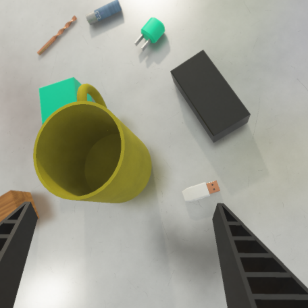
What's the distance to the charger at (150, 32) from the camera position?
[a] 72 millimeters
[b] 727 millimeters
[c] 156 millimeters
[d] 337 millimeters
d

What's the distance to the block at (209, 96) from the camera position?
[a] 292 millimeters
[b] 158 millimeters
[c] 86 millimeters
a

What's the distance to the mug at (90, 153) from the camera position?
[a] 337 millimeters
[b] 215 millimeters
a

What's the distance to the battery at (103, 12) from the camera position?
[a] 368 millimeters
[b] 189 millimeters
a

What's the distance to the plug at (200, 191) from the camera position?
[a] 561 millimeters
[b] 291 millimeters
b

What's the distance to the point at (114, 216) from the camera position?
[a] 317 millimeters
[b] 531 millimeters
a

